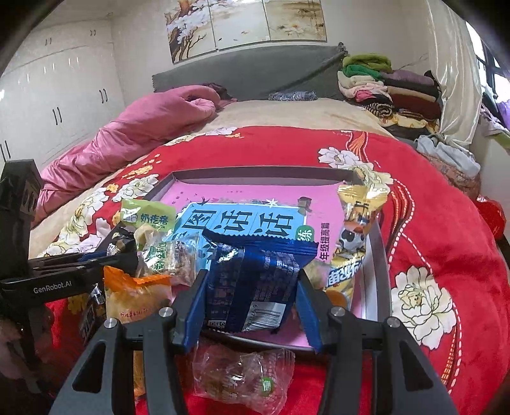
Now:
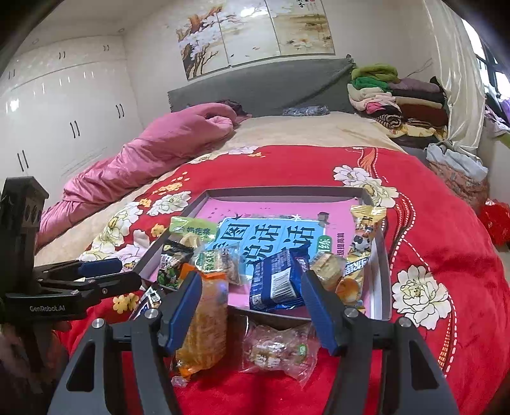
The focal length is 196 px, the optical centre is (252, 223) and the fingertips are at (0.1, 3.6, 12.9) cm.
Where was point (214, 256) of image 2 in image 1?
[166, 250]
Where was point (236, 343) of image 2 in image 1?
[187, 363]
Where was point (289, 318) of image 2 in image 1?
[251, 342]
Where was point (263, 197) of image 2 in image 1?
[235, 179]
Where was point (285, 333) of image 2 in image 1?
[246, 359]
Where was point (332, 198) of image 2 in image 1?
[316, 181]
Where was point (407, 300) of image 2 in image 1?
[407, 311]
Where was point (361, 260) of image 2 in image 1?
[351, 265]
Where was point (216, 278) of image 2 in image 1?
[151, 284]
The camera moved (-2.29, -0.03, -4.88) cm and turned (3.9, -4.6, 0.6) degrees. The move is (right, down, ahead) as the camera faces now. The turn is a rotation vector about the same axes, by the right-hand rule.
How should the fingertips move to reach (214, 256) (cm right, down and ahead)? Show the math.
In image 1: (166, 250)
Lens distortion: too large to triangulate
Estimated depth ~ 22.4 cm
Right of the camera ~ -4.5 cm
Down from the camera ~ 3.9 cm
Offset = (right, down, depth) - fingertips = (-4.5, 3.9, 22.4) - (0.1, 3.6, 12.9) = (-4.6, 0.3, 9.5) cm
Between the fingers? no
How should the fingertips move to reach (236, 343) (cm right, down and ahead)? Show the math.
In image 1: (187, 363)
Lens distortion: too large to triangulate
Estimated depth ~ 15.5 cm
Right of the camera ~ -1.5 cm
Down from the camera ~ 11.0 cm
Offset = (right, down, depth) - fingertips = (-1.5, 11.0, 15.5) - (0.1, 3.6, 12.9) = (-1.6, 7.4, 2.6) cm
Between the fingers? no
